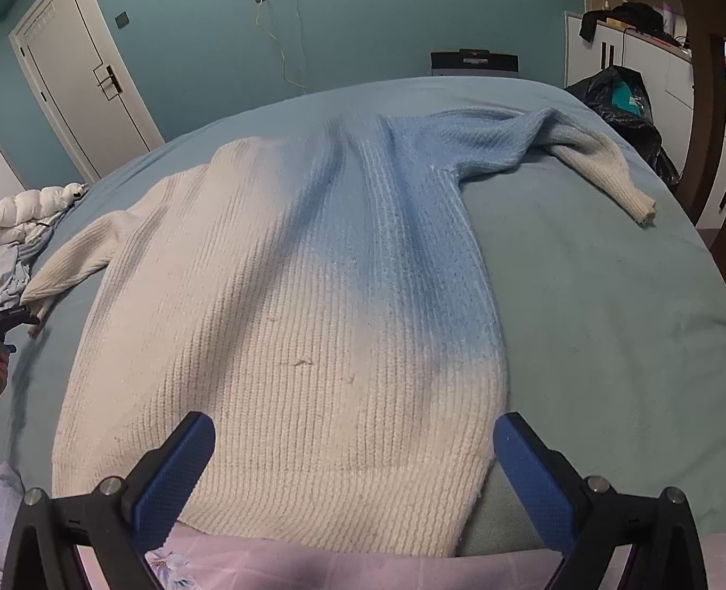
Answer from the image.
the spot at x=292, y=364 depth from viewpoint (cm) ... 25
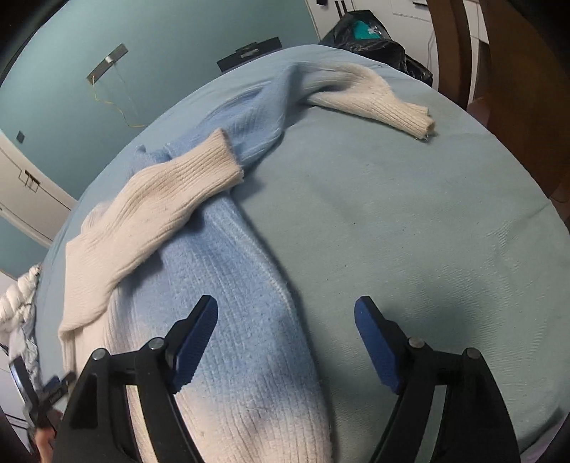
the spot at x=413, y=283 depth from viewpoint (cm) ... 16
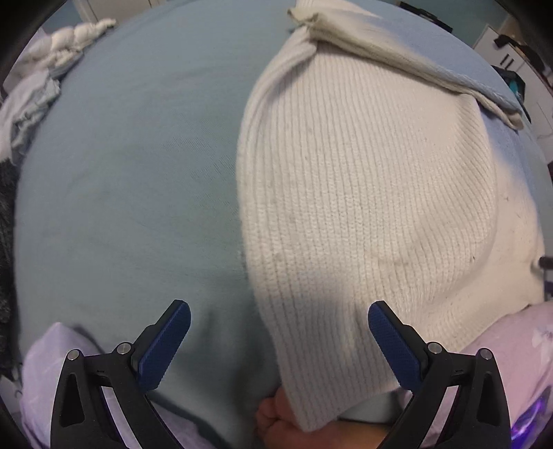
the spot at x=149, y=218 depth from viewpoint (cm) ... 16
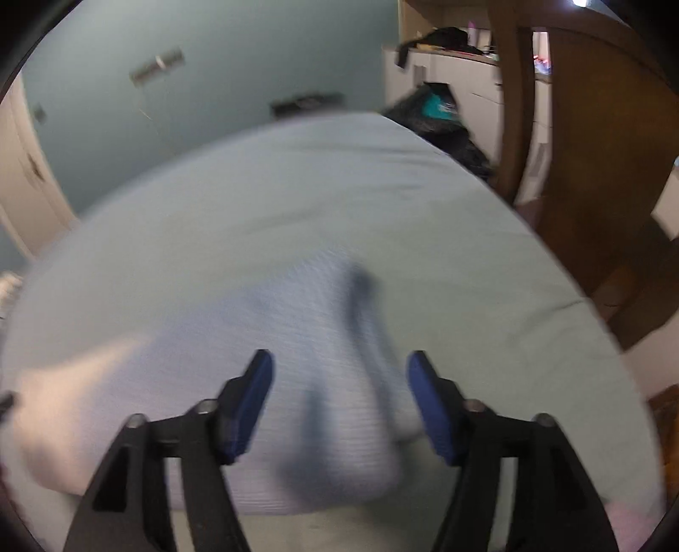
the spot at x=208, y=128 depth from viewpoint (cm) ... 109
